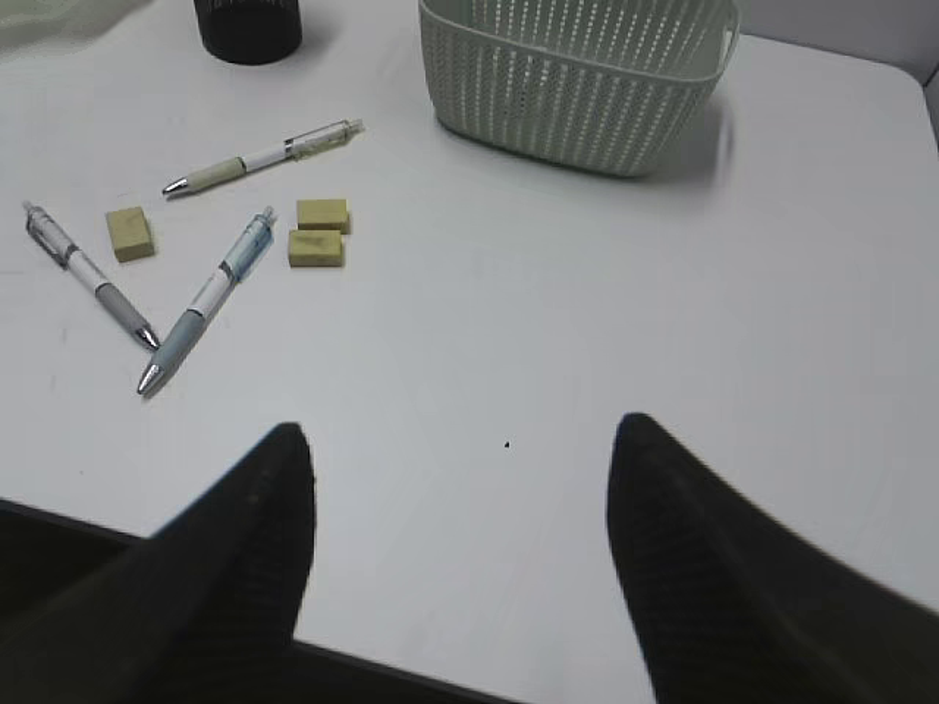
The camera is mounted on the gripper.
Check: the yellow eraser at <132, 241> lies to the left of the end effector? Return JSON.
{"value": true}
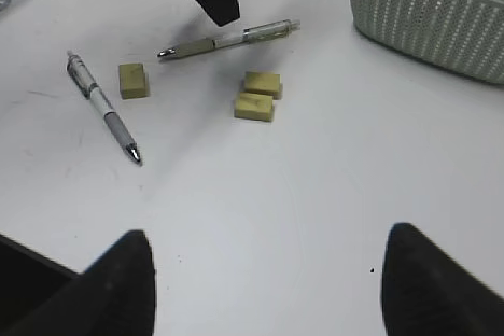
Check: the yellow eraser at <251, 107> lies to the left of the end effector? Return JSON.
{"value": true}
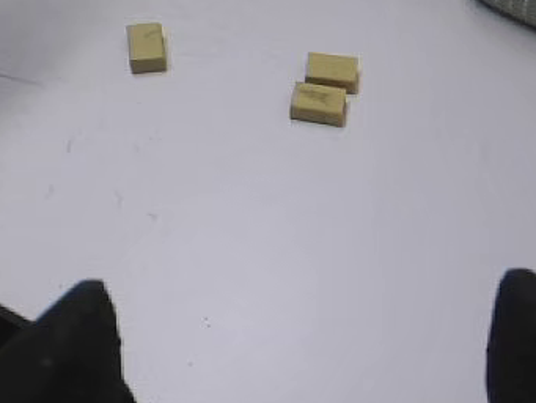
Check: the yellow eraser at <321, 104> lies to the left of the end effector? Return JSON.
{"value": false}
